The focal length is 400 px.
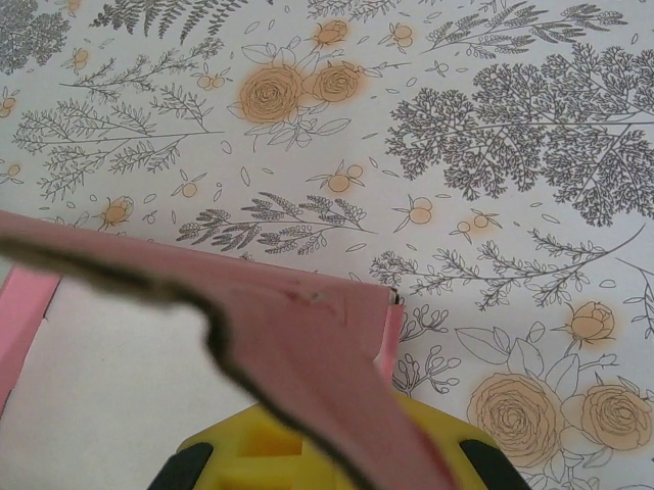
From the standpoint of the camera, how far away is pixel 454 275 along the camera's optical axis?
0.196 metres

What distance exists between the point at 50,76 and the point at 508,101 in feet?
1.020

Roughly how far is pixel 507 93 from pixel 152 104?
22.0 cm

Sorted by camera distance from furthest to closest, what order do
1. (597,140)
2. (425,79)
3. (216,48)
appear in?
(216,48) > (425,79) > (597,140)

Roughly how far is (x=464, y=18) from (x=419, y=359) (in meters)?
0.203

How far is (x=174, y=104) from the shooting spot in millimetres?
258

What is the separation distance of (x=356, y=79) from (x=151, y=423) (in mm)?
225

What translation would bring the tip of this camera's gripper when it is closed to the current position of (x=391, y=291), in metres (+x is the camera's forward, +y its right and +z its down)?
(0.105, 0.029, -0.012)

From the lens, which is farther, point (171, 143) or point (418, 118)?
point (171, 143)

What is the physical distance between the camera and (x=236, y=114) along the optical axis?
0.811ft

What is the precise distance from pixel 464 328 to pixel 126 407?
7.14 inches

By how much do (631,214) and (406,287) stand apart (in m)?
0.114

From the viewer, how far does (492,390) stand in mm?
179

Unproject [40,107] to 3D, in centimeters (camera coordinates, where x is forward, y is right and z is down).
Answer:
(27.8, -20.4, -9.7)

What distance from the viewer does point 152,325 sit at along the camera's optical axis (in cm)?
22.2

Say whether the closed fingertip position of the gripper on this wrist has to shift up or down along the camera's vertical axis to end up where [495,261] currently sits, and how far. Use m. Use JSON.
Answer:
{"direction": "up", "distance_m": 0.027}

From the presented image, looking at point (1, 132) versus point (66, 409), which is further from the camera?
point (1, 132)

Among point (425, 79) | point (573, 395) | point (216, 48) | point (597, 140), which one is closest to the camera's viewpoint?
point (573, 395)

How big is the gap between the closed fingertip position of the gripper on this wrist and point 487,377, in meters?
0.115

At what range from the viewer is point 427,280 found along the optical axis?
198 mm

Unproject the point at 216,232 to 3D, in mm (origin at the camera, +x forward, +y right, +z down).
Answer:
(225, -64, -7)

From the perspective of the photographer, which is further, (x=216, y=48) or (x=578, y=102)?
(x=216, y=48)

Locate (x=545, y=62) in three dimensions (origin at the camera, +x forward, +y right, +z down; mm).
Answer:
(223, 121, -103)

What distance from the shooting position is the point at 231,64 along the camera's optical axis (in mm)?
260

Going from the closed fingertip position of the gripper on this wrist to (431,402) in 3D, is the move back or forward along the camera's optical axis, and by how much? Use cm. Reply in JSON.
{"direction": "forward", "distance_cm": 8.8}

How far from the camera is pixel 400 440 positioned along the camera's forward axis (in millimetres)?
71

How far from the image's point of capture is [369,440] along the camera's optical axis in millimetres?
66
